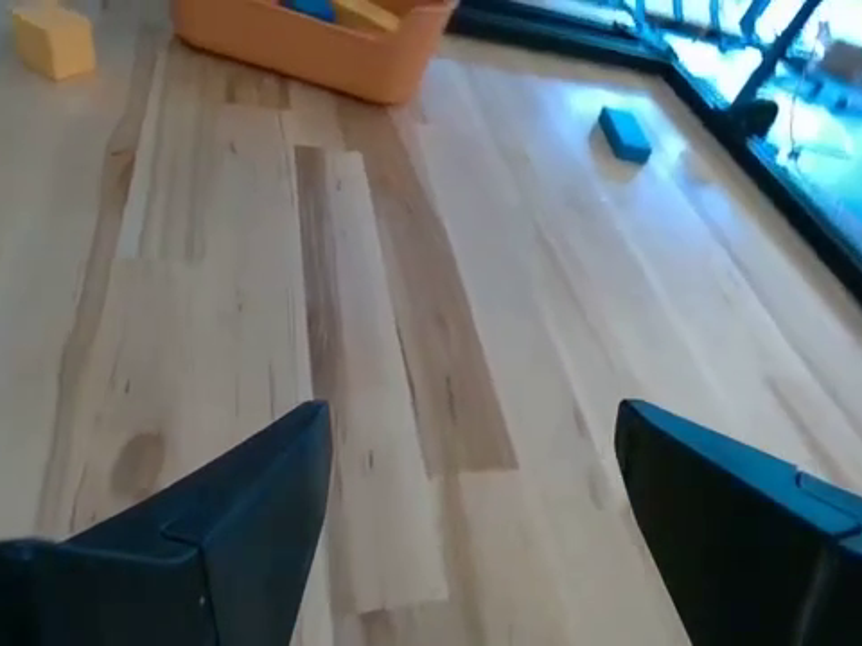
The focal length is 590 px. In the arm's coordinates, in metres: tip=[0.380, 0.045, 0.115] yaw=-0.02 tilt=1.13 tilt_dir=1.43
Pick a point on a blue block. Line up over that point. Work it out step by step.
Blue block: at (624, 133)
Spot straight below the gripper: (366, 625)
Gap right in the image ≈ 0.184 m
Gap up in the image ≈ 0.386 m
Image right, in the arm's axes = (cos(yaw), sin(yaw)) = (cos(-0.02), sin(-0.02)) = (1.000, -0.020)
Image up, in the arm's axes = (-sin(yaw), cos(yaw)) = (0.020, 1.000)
Move = gap right × image right + gap up × image up = 0.184 × (1.000, -0.020) + 0.386 × (0.020, 1.000) = (0.192, 0.382) m
Goal = tip + move = (0.380, 0.045) + (0.192, 0.382) = (0.572, 0.427) m
Length of the move = √(0.192² + 0.382²) = 0.428 m
Already lined up (within 0.02 m)? 0.428 ≥ 0.02, so no
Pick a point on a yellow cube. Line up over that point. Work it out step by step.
Yellow cube: at (52, 36)
Spot straight below the gripper: (366, 625)
Gap right in the image ≈ -0.210 m
Gap up in the image ≈ 0.285 m
Image right, in the arm's axes = (cos(yaw), sin(yaw)) = (cos(-0.02), sin(-0.02)) = (1.000, -0.020)
Image up, in the arm's axes = (-sin(yaw), cos(yaw)) = (0.020, 1.000)
Move = gap right × image right + gap up × image up = -0.210 × (1.000, -0.020) + 0.285 × (0.020, 1.000) = (-0.204, 0.289) m
Goal = tip + move = (0.380, 0.045) + (-0.204, 0.289) = (0.176, 0.334) m
Length of the move = √((-0.204)² + 0.289²) = 0.354 m
Already lined up (within 0.02 m)? 0.354 ≥ 0.02, so no
